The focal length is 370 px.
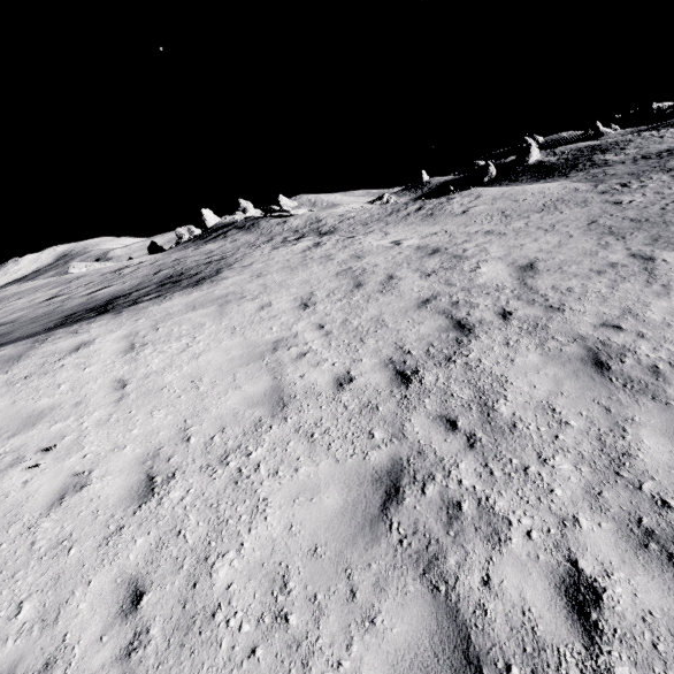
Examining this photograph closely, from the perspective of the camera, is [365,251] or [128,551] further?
[365,251]

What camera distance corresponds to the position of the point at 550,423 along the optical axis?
4.94 metres

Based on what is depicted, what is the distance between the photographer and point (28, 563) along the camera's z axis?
4117mm

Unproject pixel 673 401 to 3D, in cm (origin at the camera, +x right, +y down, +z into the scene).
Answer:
(456, 88, 490)

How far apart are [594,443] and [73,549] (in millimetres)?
6244

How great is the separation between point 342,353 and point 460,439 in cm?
311

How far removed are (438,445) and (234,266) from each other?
13151mm

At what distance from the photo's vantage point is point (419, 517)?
13.2ft

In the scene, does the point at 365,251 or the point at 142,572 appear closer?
the point at 142,572

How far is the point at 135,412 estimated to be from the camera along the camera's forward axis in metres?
6.27

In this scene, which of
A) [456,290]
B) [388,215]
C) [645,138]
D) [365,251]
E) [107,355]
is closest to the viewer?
[107,355]

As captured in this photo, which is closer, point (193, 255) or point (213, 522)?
point (213, 522)

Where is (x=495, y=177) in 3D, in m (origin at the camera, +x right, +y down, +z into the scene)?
(25.02, -25.21, 57.19)

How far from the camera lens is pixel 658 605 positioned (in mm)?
3025

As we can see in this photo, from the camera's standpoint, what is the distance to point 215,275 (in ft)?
46.8

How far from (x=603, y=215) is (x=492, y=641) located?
1680cm

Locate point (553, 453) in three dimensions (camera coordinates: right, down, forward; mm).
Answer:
(2681, 1436, 4502)

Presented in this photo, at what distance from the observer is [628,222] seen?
12879 mm

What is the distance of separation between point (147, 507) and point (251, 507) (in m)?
1.30

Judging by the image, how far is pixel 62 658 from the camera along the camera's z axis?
3.31 metres

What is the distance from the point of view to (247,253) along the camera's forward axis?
2006 cm

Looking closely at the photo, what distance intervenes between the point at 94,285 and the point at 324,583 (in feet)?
74.1

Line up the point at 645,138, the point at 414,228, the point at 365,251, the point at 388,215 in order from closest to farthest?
the point at 365,251 < the point at 414,228 < the point at 388,215 < the point at 645,138
